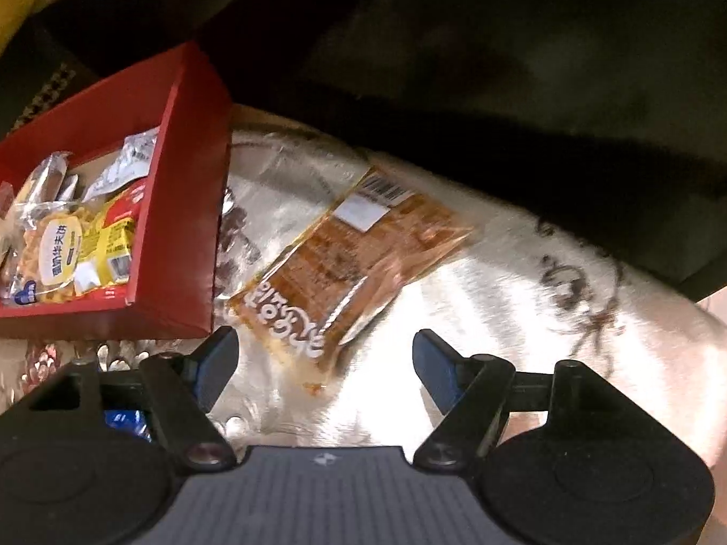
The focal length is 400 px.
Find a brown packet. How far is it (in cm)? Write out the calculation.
Position in the image: (384, 234)
Edges: (270, 348), (423, 195)
Apparent span = √((423 − 270)² + (348 − 195)²) = 216 px
True span ≈ 11.2 cm
Depth = focal length × true span / apparent span = 400 × 11.2 / 216 = 20.7 cm
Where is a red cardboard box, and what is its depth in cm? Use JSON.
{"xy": [176, 92], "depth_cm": 21.5}
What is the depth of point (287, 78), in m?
0.240
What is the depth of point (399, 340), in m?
0.189
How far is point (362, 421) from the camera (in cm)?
17.6
